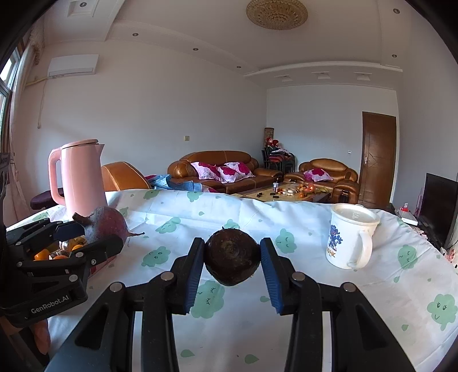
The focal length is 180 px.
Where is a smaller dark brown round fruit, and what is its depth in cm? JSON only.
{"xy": [232, 256], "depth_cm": 11.0}
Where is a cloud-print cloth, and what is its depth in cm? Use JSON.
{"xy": [315, 217], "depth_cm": 36.5}
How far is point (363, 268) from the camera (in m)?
0.233
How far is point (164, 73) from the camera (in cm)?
226.4
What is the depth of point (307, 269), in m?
0.255
